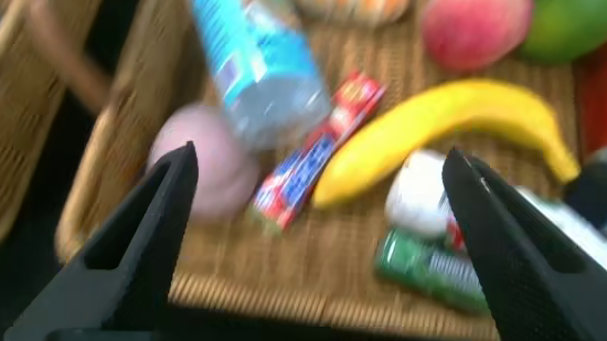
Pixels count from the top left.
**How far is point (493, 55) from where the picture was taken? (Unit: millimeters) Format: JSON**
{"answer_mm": 245}

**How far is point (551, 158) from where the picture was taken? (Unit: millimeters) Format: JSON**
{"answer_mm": 247}

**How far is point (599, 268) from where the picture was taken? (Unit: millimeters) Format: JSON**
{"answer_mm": 81}

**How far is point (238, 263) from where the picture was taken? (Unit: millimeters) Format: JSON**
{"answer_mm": 233}

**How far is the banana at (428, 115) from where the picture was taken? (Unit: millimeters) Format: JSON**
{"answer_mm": 238}

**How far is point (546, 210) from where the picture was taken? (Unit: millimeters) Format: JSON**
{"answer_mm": 207}

